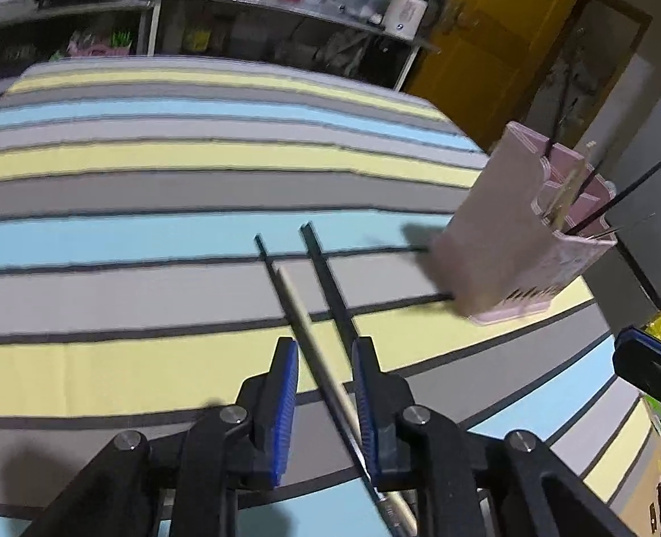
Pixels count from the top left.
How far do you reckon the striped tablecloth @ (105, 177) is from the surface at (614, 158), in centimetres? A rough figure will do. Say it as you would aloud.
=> three hundred sixteen centimetres
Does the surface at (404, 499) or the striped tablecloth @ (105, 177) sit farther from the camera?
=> the striped tablecloth @ (105, 177)
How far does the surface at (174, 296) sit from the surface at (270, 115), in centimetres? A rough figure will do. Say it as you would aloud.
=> twenty-eight centimetres
